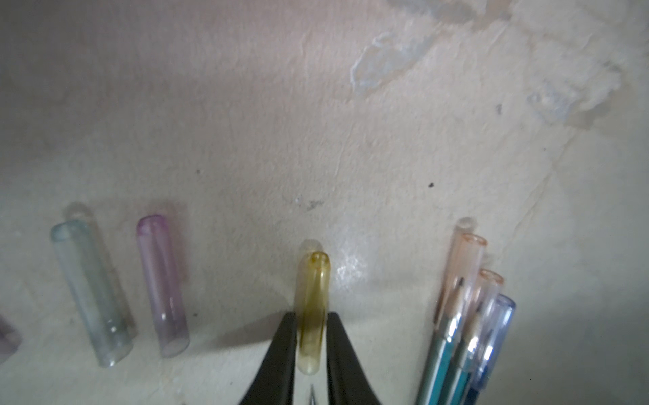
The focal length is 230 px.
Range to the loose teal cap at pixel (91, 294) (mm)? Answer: 79mm
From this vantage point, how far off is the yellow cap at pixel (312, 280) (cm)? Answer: 8.9cm
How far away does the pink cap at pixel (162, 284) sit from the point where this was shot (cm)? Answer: 7.9cm
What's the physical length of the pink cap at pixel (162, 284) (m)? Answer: 0.053m
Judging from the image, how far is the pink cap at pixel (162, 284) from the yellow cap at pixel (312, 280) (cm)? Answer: 5.3cm
